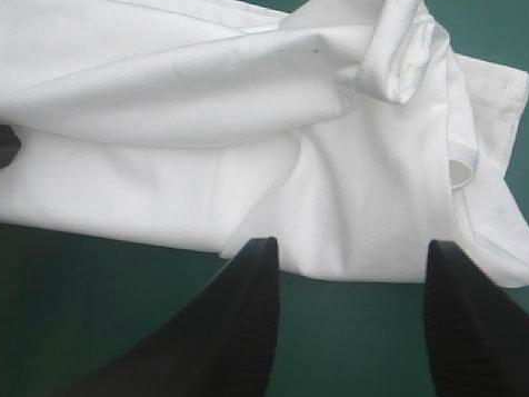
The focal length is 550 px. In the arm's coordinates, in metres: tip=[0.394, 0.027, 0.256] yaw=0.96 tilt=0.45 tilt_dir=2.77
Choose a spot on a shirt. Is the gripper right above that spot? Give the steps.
Shirt: pixel (391, 27)
Going straight down, the gripper lands at: (379, 226)
Error right in the image ≈ 0.006 m
Error up in the image ≈ 0.082 m
Image right, in the arm's axes = (cos(yaw), sin(yaw)) = (cos(0.96), sin(0.96)) = (0.574, 0.819)
Image up, in the arm's axes = (-sin(yaw), cos(yaw)) = (-0.819, 0.574)
Move = error right × image right + error up × image up = 0.006 × (0.574, 0.819) + 0.082 × (-0.819, 0.574) = (-0.064, 0.052) m
New position = tip + move = (0.394, 0.027) + (-0.064, 0.052) = (0.330, 0.079) m
Length of the move = √((-0.064)² + 0.052²) = 0.082 m
Lined up (within 0.02 m)? 0.082 ≥ 0.02, so no
